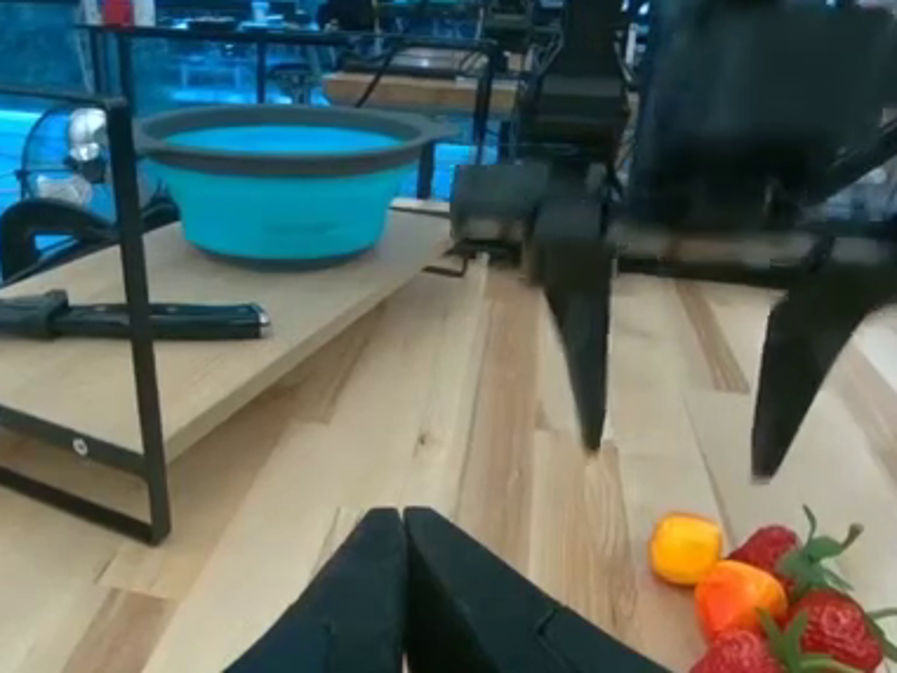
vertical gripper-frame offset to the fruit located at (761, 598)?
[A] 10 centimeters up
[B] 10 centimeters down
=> [B]
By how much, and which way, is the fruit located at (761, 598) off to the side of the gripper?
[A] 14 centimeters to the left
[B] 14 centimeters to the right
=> [B]
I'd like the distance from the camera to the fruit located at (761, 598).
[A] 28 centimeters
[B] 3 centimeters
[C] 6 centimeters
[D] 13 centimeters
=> [A]
